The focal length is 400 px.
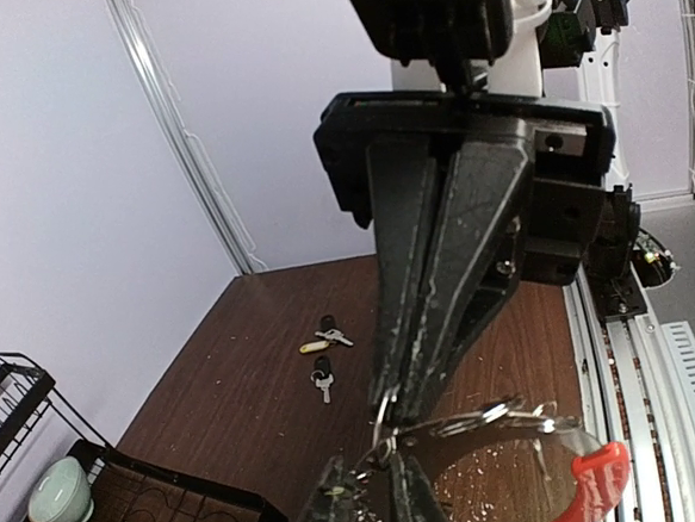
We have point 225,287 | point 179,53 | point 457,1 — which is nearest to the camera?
point 457,1

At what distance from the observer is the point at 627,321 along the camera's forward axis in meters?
0.42

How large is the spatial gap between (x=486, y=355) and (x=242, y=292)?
1.849 feet

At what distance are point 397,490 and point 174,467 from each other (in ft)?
1.82

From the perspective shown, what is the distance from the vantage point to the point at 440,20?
0.262ft

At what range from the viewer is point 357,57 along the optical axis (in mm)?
638

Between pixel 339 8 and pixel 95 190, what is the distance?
0.54m

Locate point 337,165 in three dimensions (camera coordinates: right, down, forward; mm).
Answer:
(-3, -33, 135)

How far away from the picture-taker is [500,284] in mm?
132

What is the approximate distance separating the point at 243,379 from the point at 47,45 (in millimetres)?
712

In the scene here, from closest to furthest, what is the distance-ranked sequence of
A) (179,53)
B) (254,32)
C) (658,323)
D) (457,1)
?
1. (457,1)
2. (658,323)
3. (254,32)
4. (179,53)

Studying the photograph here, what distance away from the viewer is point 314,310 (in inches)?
27.70

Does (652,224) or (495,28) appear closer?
(495,28)

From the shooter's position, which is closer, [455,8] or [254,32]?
[455,8]

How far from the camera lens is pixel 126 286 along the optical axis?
67.4 centimetres

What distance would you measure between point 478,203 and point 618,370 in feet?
1.35

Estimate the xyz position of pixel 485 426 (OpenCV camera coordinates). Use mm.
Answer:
(35, 42, 92)

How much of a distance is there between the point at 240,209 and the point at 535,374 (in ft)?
2.38

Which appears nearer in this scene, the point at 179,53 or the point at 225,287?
the point at 179,53

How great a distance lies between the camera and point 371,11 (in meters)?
0.08

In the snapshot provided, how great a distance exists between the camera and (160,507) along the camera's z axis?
0.41 metres

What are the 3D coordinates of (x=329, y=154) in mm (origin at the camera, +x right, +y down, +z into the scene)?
(-6, -36, 132)

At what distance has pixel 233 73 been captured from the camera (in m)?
0.72
